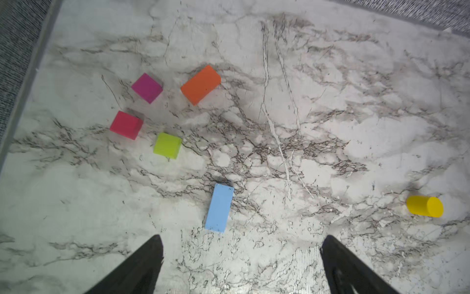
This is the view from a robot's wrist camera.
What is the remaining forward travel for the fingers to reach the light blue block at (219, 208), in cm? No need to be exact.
Approx. 11 cm.
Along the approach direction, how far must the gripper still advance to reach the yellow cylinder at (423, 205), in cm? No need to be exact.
Approx. 14 cm.
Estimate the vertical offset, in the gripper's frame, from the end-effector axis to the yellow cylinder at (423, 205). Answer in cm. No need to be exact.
11 cm down.
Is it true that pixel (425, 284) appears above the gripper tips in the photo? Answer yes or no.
No.
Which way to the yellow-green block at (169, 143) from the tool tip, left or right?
Left.
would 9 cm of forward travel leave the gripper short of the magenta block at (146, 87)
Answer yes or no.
Yes.
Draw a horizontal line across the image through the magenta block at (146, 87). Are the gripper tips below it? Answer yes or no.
Yes.
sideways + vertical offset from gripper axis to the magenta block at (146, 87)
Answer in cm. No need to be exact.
14 cm to the left, 6 cm up.
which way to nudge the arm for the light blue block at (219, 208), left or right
Left.
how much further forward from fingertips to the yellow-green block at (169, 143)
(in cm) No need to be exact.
Approx. 16 cm.
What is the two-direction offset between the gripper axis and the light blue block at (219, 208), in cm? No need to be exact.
3 cm to the left, 9 cm down.
